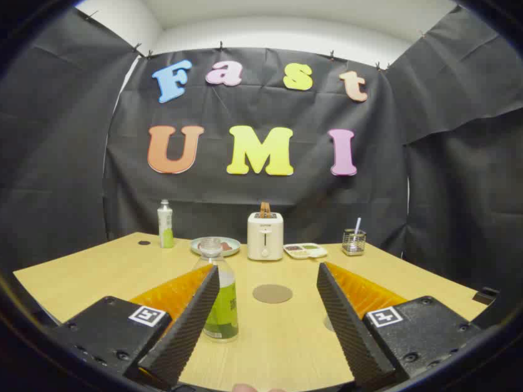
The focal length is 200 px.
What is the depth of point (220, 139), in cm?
96.2
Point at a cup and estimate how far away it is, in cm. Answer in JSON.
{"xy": [354, 238], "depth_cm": 68.5}
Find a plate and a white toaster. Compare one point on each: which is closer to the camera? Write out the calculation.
Plate: at (234, 244), depth: about 77.8 cm
White toaster: at (265, 227), depth: about 63.2 cm
Comparison: 63.2 < 77.8
Closer: white toaster
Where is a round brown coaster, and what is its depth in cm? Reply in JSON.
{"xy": [268, 293], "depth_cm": 39.5}
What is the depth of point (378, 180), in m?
1.003
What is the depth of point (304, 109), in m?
1.006
